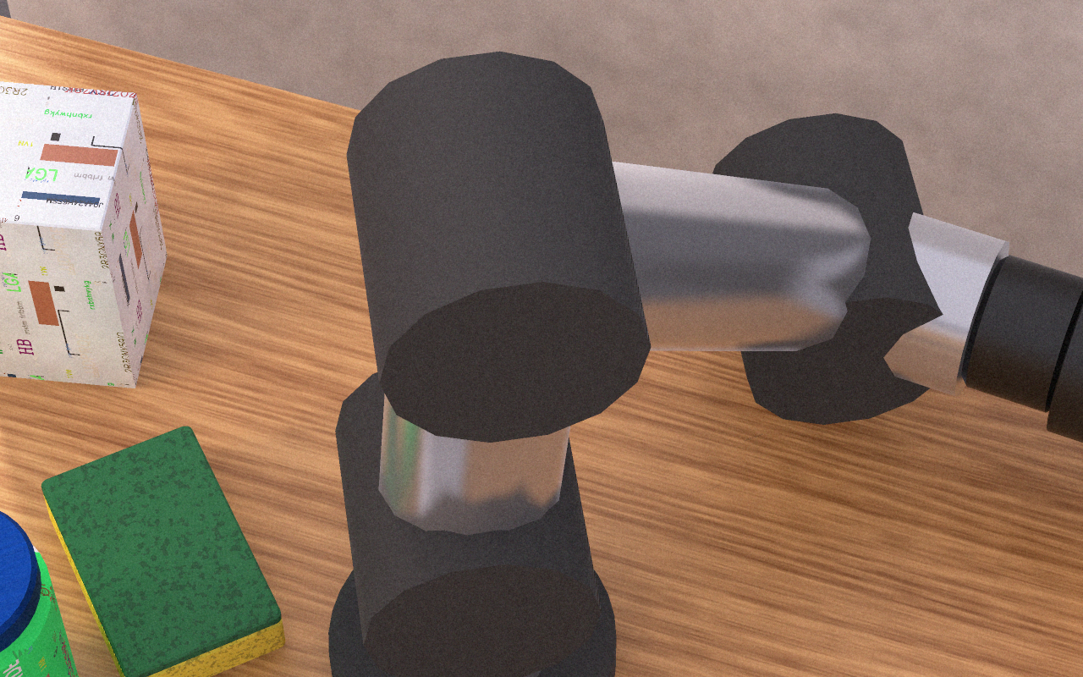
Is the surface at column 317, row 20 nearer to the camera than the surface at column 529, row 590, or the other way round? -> surface at column 529, row 590
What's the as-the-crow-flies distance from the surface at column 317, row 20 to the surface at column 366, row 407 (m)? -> 0.7
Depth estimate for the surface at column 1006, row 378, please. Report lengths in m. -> 1.2
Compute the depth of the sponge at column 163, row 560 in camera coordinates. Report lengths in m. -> 1.3
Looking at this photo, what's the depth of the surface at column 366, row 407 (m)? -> 1.2
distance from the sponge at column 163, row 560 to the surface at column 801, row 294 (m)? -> 0.3
